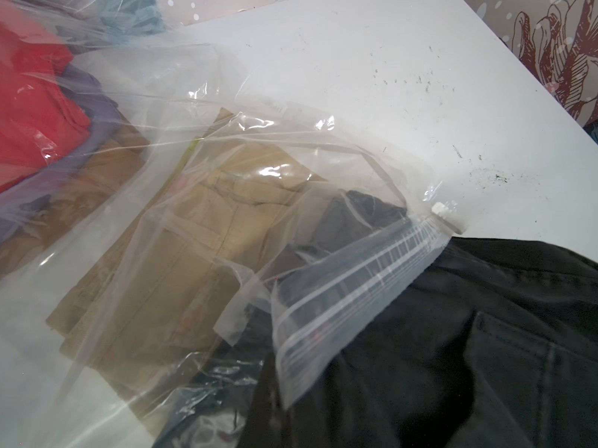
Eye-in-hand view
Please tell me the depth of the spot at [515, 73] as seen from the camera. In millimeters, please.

454mm

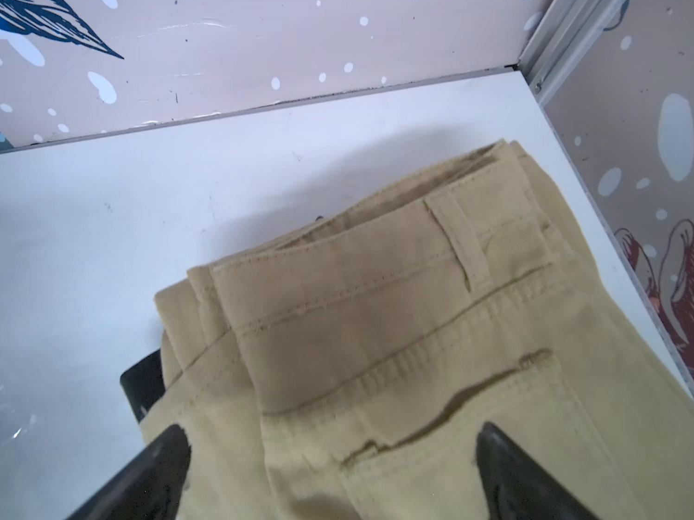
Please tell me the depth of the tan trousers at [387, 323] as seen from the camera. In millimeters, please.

158mm

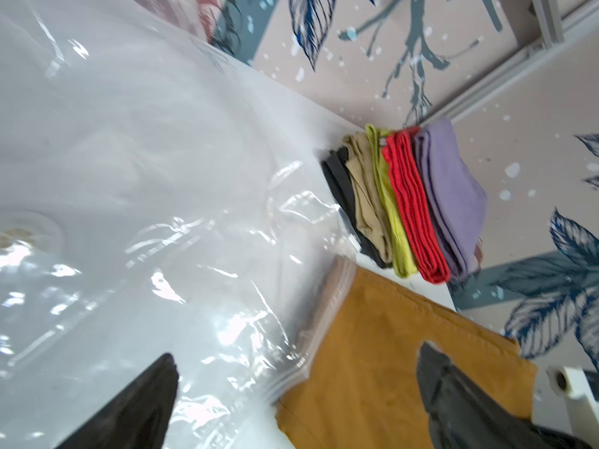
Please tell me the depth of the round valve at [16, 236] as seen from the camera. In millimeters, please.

207mm

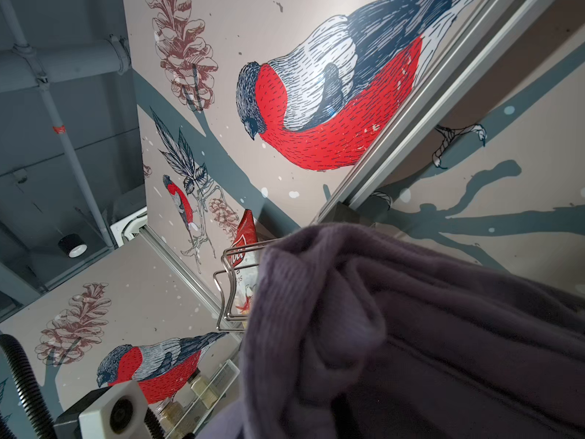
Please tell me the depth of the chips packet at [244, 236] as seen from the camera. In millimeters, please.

503mm

